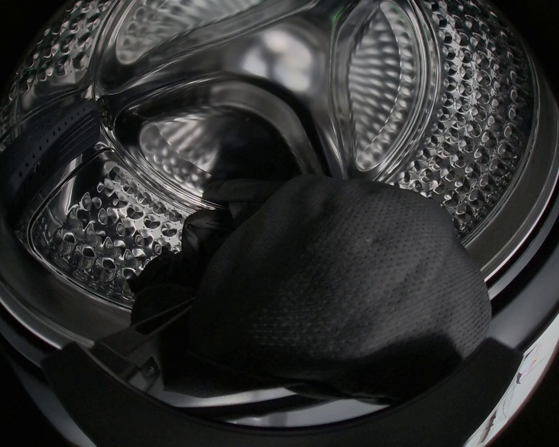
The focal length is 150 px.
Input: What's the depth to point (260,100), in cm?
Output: 13.5 cm.
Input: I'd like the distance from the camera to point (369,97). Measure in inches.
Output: 5.8 in.
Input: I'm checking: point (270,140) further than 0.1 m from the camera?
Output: Yes.
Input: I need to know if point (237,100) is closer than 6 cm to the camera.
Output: No.
